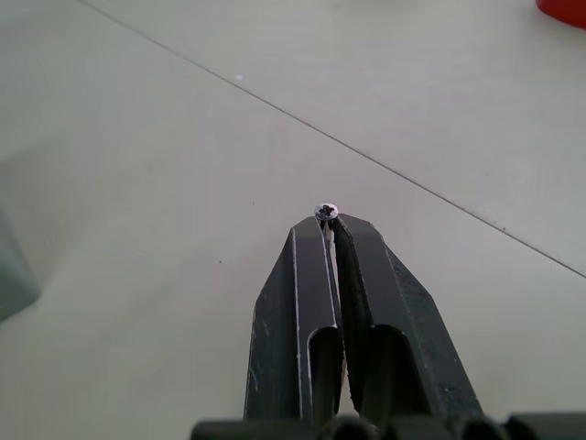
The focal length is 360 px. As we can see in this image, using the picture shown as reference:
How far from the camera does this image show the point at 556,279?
0.508 feet

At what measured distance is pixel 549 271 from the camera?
157 mm

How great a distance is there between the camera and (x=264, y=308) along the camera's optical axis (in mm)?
66

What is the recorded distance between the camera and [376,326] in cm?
6.0

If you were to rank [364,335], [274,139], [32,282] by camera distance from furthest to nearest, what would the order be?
[274,139]
[32,282]
[364,335]

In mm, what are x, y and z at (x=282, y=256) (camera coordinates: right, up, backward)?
(-2, -8, -76)

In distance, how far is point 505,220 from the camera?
17.4cm

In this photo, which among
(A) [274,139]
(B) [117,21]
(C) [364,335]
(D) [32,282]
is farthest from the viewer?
(B) [117,21]

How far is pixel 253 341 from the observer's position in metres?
0.062

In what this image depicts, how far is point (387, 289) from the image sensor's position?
0.066 m

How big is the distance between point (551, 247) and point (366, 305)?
0.146 metres

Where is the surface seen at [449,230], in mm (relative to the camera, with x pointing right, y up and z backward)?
(74, -6, -171)

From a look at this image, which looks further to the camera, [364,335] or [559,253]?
[559,253]

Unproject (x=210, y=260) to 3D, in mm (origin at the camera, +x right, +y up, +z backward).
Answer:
(-37, -19, -159)

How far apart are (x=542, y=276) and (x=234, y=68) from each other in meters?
0.229

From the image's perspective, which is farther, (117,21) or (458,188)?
(117,21)

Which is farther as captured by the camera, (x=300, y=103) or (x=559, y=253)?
(x=300, y=103)

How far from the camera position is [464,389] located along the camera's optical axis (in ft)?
0.185

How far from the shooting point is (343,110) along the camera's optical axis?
231mm

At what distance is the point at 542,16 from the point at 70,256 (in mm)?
402

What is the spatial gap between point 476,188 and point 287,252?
0.148 metres

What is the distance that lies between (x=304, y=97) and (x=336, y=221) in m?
0.170

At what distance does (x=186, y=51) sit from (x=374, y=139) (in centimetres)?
16.8
